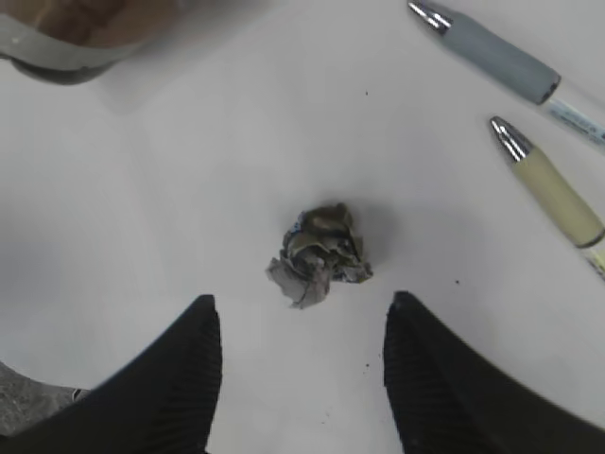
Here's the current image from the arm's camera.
you're the gripper. is the paper ball near (320, 255) less than 20 millimetres from your fingertips? Return a boolean. Answer: false
